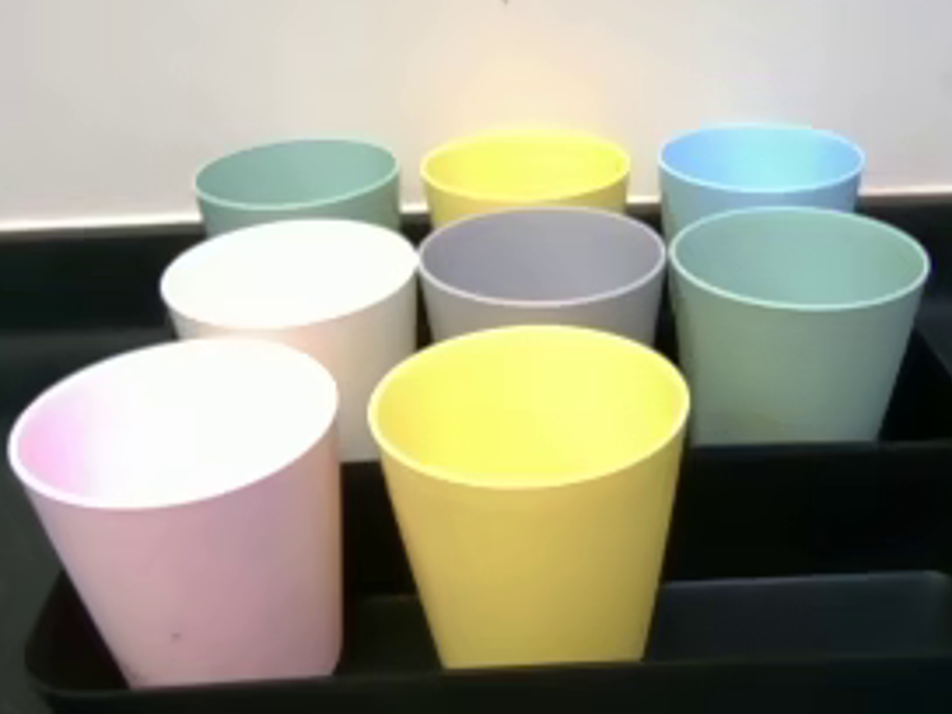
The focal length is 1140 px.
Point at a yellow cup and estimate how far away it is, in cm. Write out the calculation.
Position in the image: (530, 414)
Opposite edges: (525, 326), (539, 662)
Apparent size = √((539 - 525)² + (662 - 326)²) = 336 px
Physical size ≈ 8.6 cm
Distance from the camera = focal length · physical size / apparent size = 1140 · 8.6 / 336 = 29.2 cm
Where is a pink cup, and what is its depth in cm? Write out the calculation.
Position in the image: (173, 449)
Opposite edges: (173, 344), (173, 684)
Apparent size = 684 - 344 = 340 px
Physical size ≈ 8.3 cm
Distance from the camera = focal length · physical size / apparent size = 1140 · 8.3 / 340 = 27.8 cm
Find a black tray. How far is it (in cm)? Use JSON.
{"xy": [880, 600], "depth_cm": 34.5}
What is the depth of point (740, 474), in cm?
33.1
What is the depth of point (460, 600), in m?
0.265
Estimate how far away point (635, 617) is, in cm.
28.1
